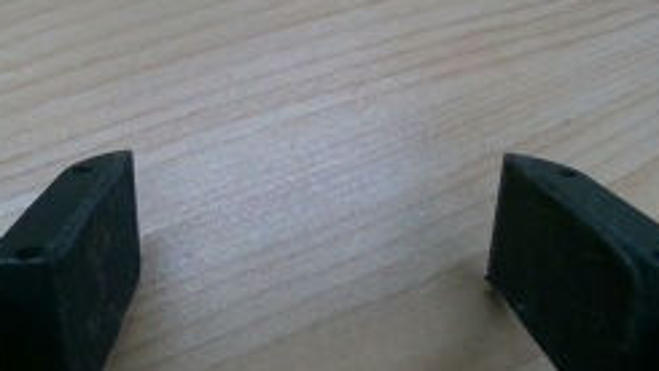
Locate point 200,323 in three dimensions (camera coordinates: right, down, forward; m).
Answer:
(-0.023, 0.024, 0.101)

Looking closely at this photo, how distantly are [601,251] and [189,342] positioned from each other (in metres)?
0.065

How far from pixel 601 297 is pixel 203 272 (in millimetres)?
64

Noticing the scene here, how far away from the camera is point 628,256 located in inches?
2.62

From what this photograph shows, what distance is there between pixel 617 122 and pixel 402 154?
49mm

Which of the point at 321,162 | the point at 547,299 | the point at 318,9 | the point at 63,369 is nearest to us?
the point at 63,369

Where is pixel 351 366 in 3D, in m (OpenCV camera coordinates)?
(0.003, 0.031, 0.101)

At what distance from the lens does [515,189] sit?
3.47 inches

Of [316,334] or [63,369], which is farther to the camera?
[316,334]

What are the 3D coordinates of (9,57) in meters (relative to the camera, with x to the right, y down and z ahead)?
(-0.071, -0.028, 0.121)

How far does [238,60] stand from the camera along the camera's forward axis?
0.129 meters

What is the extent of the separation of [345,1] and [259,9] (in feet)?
0.070

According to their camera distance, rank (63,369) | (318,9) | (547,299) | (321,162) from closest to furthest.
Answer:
(63,369) < (547,299) < (321,162) < (318,9)

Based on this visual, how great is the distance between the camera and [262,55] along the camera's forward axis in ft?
0.428

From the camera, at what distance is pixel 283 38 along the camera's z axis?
0.134m

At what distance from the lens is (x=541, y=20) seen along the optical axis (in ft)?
0.482

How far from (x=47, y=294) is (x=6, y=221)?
54mm

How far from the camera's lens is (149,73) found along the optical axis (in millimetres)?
124

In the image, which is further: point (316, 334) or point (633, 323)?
point (316, 334)

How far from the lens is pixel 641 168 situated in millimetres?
129

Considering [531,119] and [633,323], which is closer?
[633,323]

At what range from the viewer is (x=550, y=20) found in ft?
0.483
